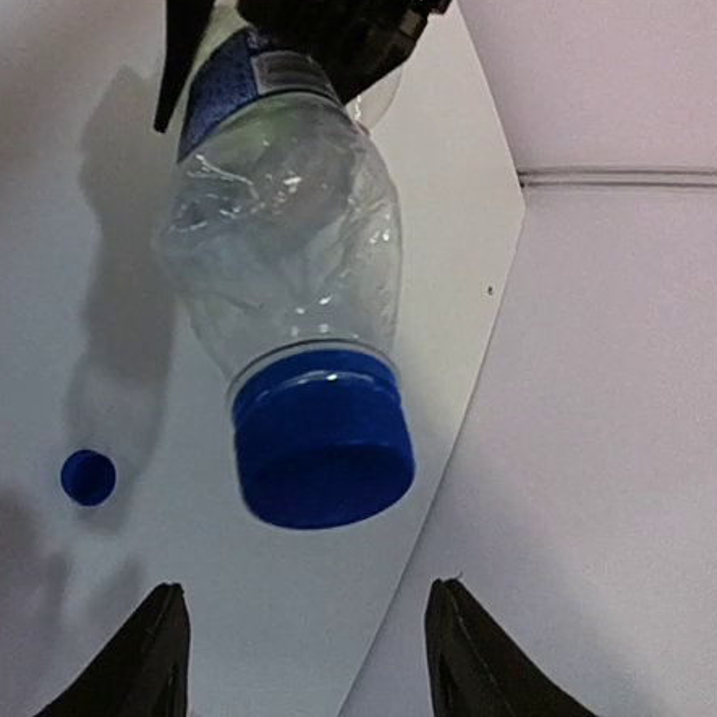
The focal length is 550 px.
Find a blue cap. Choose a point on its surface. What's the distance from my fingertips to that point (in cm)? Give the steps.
Where the fingertips would meet: at (307, 611), depth ~ 9.3 cm
Blue cap: at (321, 434), depth ~ 8.1 cm
Forward = object depth - fingertip depth = 8.1 - 9.3 = -1.2 cm
Right of the fingertips ~ 0.2 cm
Down from the fingertips ~ -3.7 cm
Total distance = sqrt(forward**2 + right**2 + down**2) = sqrt((-1.2)**2 + 0.2**2 + (-3.7)**2) = 3.9 cm
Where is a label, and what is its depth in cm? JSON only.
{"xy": [250, 70], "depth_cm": 14.4}
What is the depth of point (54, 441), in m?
0.273
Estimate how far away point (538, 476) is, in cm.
62.7
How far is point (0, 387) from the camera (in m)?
0.247
